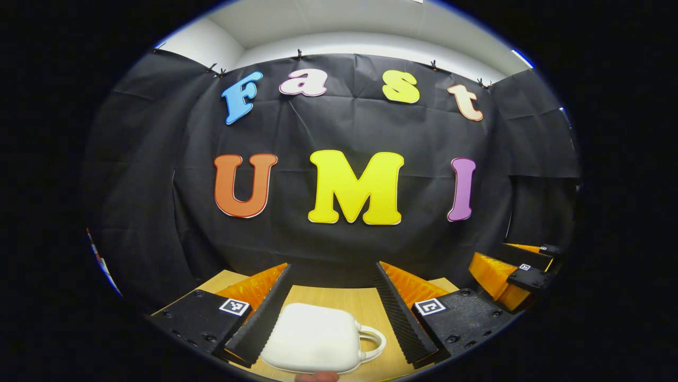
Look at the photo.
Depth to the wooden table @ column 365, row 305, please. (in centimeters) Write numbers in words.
forty-eight centimetres
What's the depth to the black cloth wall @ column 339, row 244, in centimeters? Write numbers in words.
fifty-nine centimetres
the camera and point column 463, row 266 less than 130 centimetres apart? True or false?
true
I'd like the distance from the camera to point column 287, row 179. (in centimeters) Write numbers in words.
fifty-nine centimetres
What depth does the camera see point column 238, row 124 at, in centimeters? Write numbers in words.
fifty-seven centimetres
